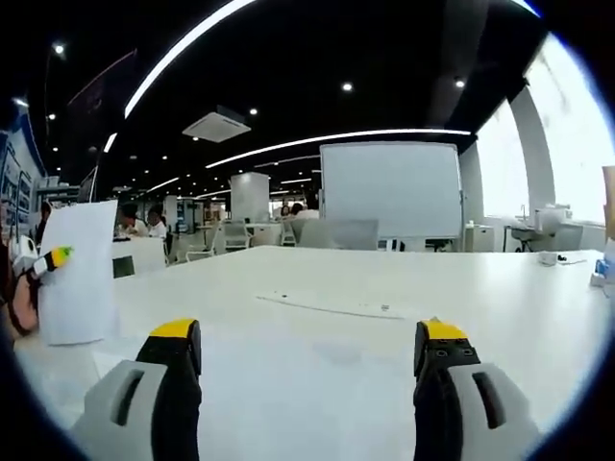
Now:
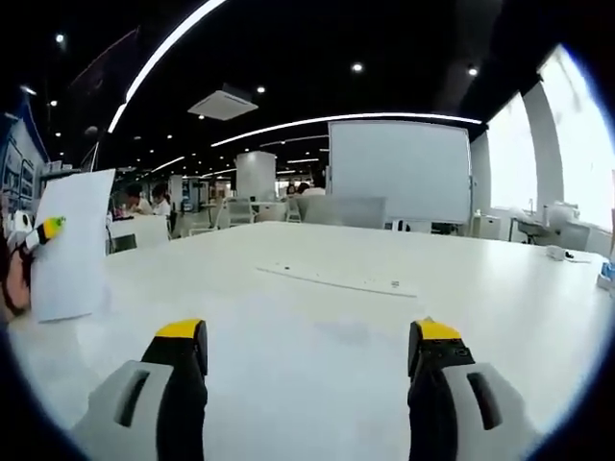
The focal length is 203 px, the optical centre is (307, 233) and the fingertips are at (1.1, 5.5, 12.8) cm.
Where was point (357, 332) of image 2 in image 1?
[354, 356]
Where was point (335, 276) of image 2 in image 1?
[332, 302]
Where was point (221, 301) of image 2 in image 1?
[221, 325]
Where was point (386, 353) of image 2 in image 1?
[381, 373]
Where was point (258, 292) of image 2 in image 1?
[258, 320]
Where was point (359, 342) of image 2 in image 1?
[355, 365]
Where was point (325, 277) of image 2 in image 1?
[321, 303]
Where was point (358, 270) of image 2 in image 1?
[354, 295]
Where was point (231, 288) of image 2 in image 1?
[233, 316]
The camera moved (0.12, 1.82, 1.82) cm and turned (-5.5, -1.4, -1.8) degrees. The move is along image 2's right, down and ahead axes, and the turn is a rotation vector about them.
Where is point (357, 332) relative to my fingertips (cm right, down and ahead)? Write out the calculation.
Same point in image 1: (354, 356)
Lens distortion: too large to triangulate
Depth: about 19.2 cm
Right of the camera: about 5.3 cm
Down from the camera: about 10.5 cm
Offset = (right, down, depth) - fingertips = (5.3, 10.5, 19.2) - (1.1, 5.5, 12.8) = (4.2, 5.0, 6.4) cm
If I closed now, would that point be between the fingertips? no
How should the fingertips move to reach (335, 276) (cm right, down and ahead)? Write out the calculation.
Same point in image 1: (332, 302)
Lens distortion: small
Corrected for the turn = (332, 302) rotated by (5.5, 1.4, 1.8) degrees = (334, 282)
Shift in y = 282 - 276 = 6 px, too small to triangulate
Depth: about 35.1 cm
Right of the camera: about 5.0 cm
Down from the camera: about 7.5 cm
Offset = (right, down, depth) - fingertips = (5.0, 7.5, 35.1) - (1.1, 5.5, 12.8) = (3.9, 2.0, 22.3) cm
If I closed now, would that point be between the fingertips? no
